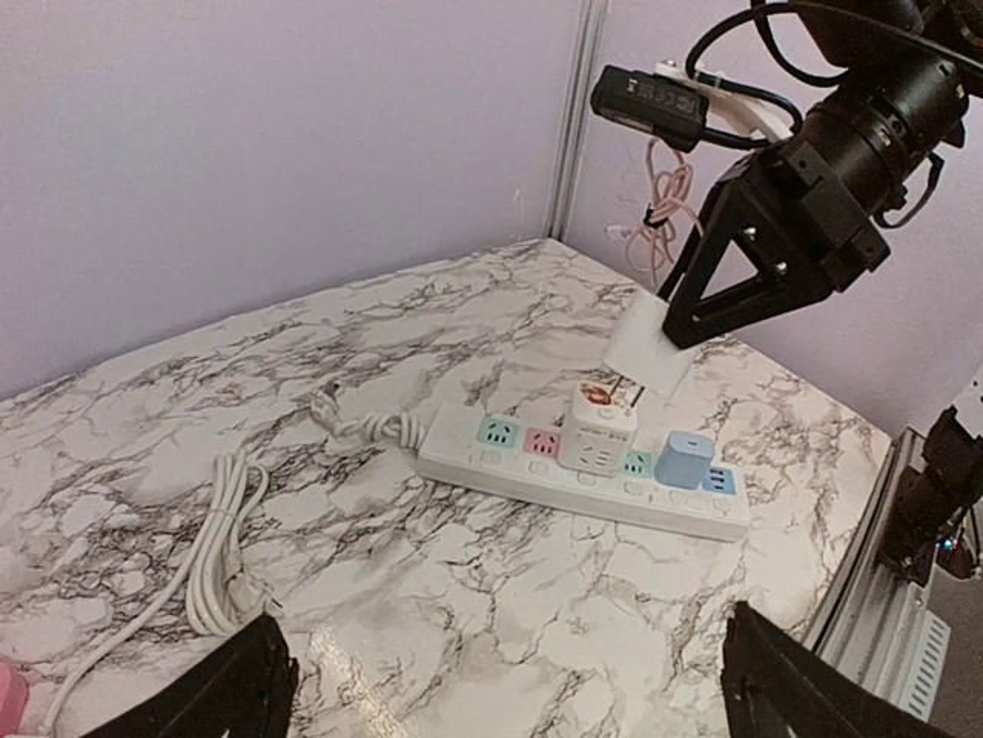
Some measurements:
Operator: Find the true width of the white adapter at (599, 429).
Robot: 5.7 centimetres.
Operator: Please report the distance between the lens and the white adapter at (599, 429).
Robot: 40.6 centimetres.
